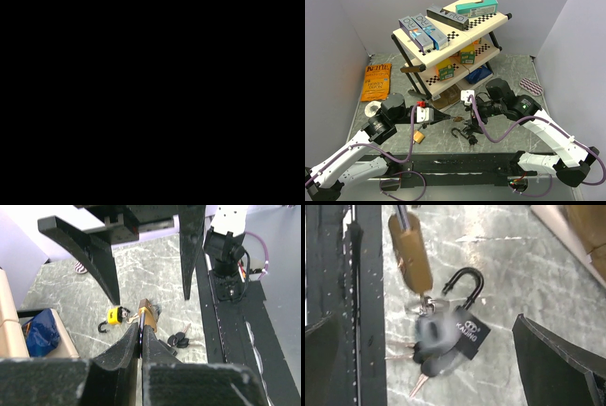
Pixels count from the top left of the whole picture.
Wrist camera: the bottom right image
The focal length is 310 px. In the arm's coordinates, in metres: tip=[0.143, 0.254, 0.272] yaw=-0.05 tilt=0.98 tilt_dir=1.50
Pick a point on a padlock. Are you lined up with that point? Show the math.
Padlock: at (407, 252)
Spot straight below the gripper: (430, 319)
Gap right in the picture ≈ -0.005 m
Gap up in the picture ≈ 0.027 m
Picture right, in the arm's axes = (cos(yaw), sin(yaw)) = (cos(-0.05), sin(-0.05)) = (0.999, -0.050)
Picture up, in the arm's axes = (-sin(yaw), cos(yaw)) = (0.050, 0.999)
Move = gap right × picture right + gap up × picture up = -0.005 × (0.999, -0.050) + 0.027 × (0.050, 0.999) = (-0.004, 0.027) m
Goal = tip + move = (0.143, 0.254) + (-0.004, 0.027) = (0.139, 0.281) m
Distance to move = √((-0.004)² + 0.027²) = 0.027 m
Lined up (within 0.02 m)? 0.027 ≥ 0.02, so no
